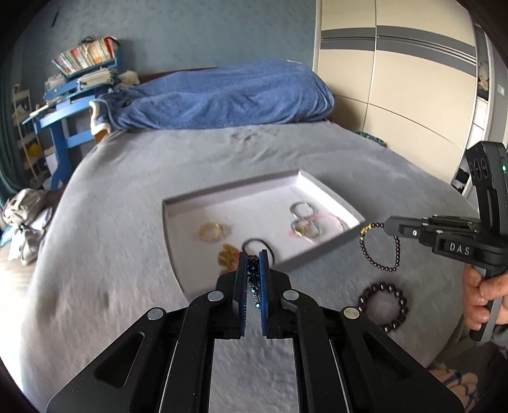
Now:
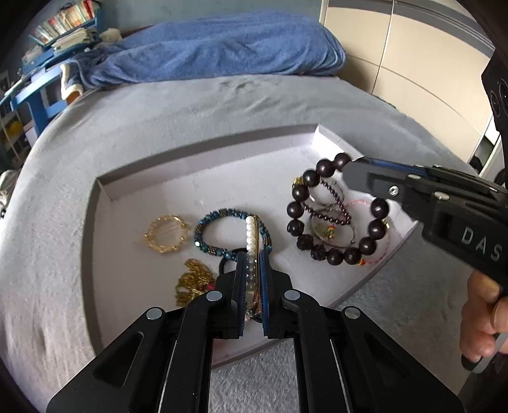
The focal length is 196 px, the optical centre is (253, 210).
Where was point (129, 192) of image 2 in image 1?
[181, 211]
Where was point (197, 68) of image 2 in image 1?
[210, 119]
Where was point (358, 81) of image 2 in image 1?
[349, 120]
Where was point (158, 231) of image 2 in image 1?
[205, 230]
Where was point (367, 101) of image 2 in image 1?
[350, 141]
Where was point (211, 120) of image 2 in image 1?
[228, 168]
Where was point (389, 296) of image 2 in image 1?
[344, 265]
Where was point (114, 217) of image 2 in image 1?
[173, 224]
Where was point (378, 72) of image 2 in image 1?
[366, 109]
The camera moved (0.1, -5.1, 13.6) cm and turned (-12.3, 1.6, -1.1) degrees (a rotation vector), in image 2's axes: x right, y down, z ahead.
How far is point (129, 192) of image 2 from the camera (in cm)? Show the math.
Match in image 1: (181, 211)
Lens distortion: too large to triangulate
Depth by eye ≈ 18.2 cm
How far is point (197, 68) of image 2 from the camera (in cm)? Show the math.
Match in image 1: (210, 119)
Lens distortion: too large to triangulate
Depth by eye ≈ 63.0 cm
